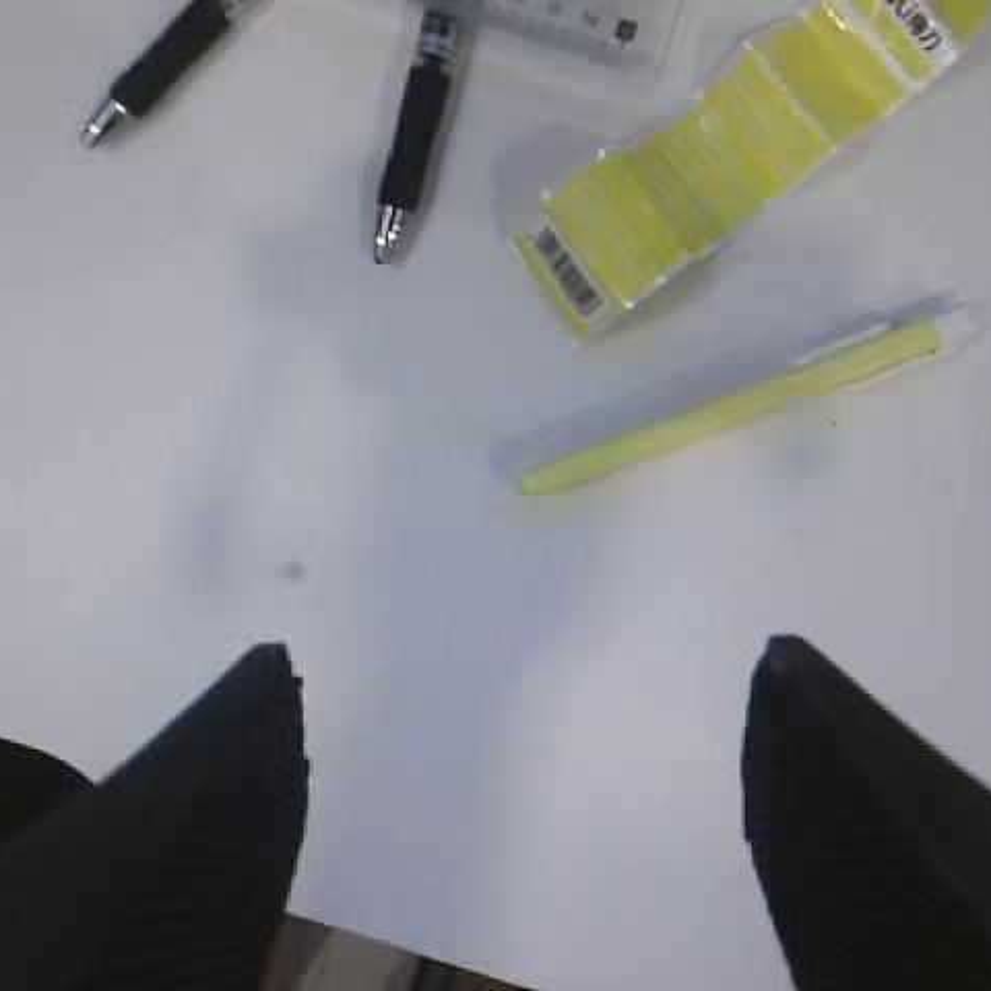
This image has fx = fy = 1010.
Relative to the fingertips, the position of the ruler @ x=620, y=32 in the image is higher.
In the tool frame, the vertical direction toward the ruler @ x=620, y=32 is up.
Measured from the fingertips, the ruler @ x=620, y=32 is 20.3 cm away.
